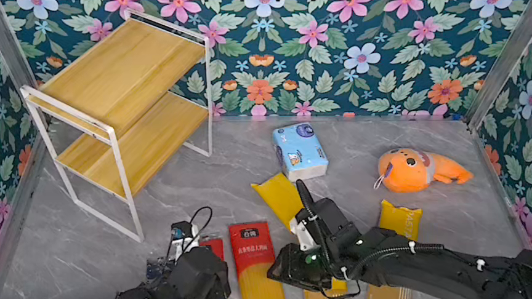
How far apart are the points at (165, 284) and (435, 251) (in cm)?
37.3
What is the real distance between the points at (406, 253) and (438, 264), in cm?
5.1
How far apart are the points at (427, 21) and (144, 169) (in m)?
0.728
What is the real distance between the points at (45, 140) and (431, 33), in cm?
89.7
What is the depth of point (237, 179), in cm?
111.6
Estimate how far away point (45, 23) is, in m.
1.042
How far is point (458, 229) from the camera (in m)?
1.018
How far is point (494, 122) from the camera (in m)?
1.189
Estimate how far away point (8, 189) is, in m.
1.123
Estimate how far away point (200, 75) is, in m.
1.190
